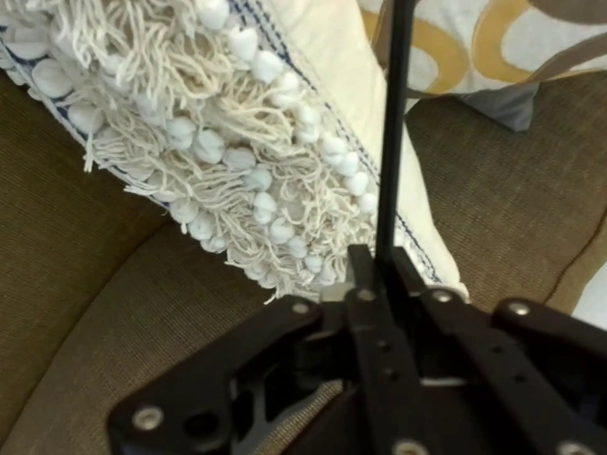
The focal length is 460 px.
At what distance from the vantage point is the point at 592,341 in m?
0.109

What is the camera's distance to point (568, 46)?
0.302m

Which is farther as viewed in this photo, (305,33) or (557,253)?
(557,253)

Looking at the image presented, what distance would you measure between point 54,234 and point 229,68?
0.482 metres

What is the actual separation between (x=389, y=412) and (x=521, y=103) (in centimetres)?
50.5

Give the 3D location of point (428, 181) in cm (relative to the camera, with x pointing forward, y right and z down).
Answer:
(50.7, 13.5, -5.0)

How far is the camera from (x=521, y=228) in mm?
510

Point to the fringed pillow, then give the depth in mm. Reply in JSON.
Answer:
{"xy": [186, 126], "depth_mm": 211}

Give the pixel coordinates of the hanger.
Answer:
(394, 113)

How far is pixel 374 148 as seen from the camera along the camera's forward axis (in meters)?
0.262

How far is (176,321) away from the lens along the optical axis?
0.568m

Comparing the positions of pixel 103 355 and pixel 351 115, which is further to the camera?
pixel 103 355

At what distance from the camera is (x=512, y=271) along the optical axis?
505 mm

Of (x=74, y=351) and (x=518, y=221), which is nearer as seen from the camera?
(x=518, y=221)

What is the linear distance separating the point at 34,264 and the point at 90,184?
0.122 metres

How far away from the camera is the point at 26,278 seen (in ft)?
1.889

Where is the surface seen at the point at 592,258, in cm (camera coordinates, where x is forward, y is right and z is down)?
(53.8, 32.7, 3.6)

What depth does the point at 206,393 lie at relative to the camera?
8.9cm

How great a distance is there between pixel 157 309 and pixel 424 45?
17.44 inches
